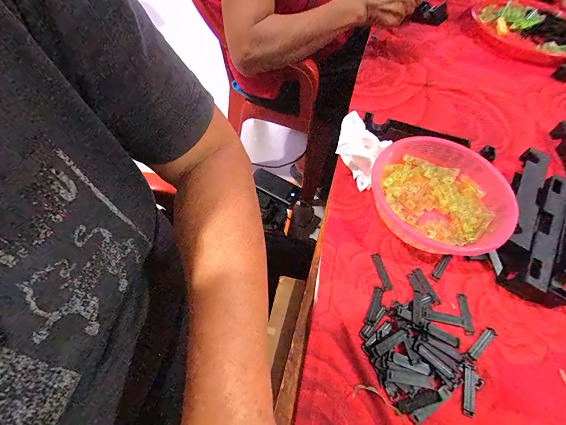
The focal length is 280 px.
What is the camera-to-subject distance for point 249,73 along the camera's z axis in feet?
2.144

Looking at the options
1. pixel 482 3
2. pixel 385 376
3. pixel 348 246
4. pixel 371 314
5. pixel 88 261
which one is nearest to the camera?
pixel 88 261

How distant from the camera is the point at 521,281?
322 mm

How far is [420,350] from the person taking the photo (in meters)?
0.287

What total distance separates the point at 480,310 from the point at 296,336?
211 millimetres

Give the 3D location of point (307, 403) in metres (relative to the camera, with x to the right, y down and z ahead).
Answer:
(0.023, 0.180, 0.264)

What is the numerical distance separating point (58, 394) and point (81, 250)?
3.48 inches

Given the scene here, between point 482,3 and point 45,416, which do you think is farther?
point 482,3

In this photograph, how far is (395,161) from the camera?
0.405 meters

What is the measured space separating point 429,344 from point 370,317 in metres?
0.062

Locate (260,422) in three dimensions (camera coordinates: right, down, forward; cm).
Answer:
(-1.3, 12.4, 16.5)

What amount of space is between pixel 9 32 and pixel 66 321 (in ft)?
0.525

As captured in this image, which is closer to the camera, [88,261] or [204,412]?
[204,412]

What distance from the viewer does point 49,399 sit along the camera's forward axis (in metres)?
0.168

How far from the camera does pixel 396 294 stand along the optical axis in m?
0.322

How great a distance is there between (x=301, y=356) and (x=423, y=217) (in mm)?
236

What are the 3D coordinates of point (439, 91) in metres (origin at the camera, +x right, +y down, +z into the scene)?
(0.283, -0.217, 0.505)

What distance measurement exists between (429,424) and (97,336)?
0.967 feet

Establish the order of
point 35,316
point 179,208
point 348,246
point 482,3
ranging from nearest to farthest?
point 35,316 → point 179,208 → point 348,246 → point 482,3

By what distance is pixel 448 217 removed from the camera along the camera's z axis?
1.220 ft

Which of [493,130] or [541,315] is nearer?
[541,315]

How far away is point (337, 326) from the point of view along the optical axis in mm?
300

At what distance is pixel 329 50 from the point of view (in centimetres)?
53.2
